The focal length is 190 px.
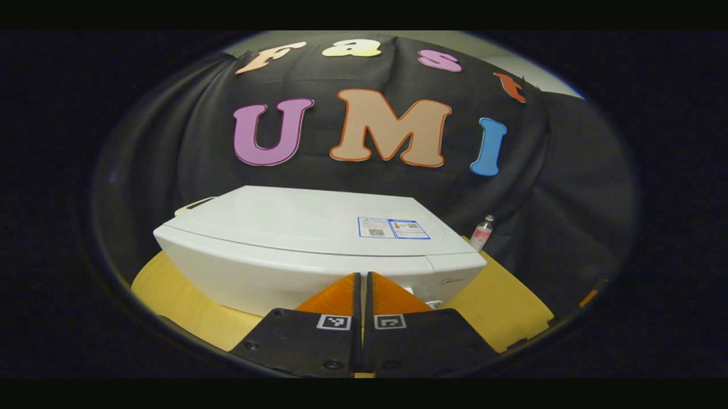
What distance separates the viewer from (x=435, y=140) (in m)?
0.48

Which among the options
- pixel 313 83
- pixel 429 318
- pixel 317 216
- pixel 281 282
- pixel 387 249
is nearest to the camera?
pixel 429 318

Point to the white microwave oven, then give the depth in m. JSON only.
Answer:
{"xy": [318, 250], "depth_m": 0.160}

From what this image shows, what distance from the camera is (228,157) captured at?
489mm

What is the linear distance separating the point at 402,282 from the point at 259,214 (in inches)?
7.74

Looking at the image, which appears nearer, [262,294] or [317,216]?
[262,294]

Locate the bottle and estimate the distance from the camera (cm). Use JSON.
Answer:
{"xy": [482, 233], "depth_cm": 54.5}

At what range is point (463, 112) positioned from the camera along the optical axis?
44.4cm

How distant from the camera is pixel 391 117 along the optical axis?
1.475 ft

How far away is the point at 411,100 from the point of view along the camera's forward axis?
0.43 m

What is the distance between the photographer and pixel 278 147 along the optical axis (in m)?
0.49

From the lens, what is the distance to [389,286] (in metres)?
0.12

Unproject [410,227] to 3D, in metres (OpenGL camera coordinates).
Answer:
(0.060, -0.030, -0.230)

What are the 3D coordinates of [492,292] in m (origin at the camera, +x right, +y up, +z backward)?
(0.357, -0.268, -0.357)

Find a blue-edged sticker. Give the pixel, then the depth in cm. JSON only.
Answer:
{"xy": [393, 228], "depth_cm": 22.3}

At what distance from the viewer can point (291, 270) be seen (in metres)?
0.13

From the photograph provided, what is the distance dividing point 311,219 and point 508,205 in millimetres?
760

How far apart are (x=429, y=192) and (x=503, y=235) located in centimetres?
51.5

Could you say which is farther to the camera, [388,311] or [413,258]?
[413,258]

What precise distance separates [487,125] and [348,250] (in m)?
0.62
